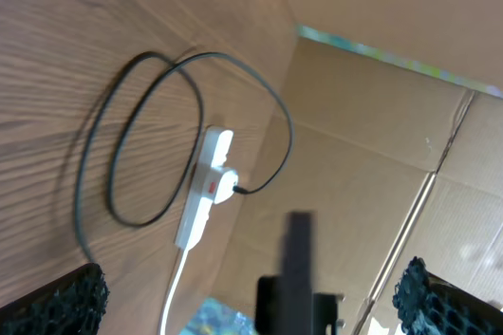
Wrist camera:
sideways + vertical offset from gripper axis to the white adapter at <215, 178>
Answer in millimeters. left 61 mm and down 136 mm
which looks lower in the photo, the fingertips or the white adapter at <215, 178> the fingertips
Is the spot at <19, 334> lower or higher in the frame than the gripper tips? lower
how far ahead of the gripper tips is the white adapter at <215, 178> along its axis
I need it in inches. 12.9 in
